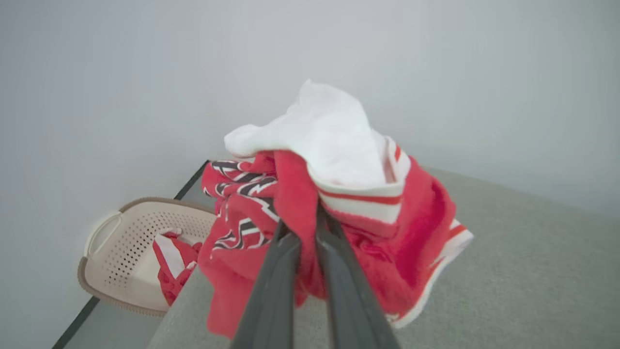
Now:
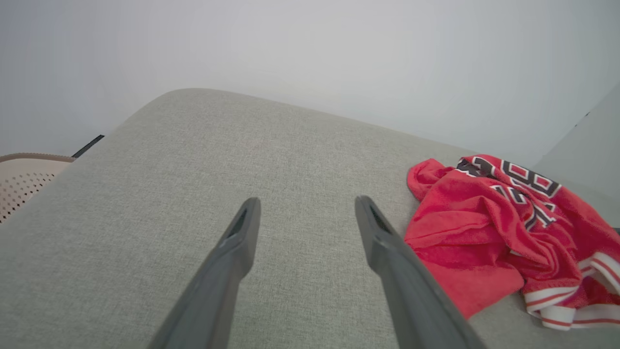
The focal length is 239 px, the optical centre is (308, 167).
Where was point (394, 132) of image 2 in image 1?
[564, 229]
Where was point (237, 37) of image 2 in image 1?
[352, 83]
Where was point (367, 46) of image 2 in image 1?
[528, 94]
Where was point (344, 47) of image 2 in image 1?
[493, 95]
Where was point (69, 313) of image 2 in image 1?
out of view
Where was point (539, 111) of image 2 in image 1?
out of view
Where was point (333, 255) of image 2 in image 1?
out of view
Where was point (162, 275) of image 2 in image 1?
out of view
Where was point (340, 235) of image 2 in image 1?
out of view
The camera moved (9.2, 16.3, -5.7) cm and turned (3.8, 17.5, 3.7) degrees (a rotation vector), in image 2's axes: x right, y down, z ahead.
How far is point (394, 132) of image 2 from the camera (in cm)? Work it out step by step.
Match in image 1: (564, 229)
Lens distortion: too large to triangulate
Depth ≈ 46.8 cm
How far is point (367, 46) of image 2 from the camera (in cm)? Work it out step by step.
Match in image 1: (528, 94)
Lens distortion: too large to triangulate
Depth ≈ 53.3 cm
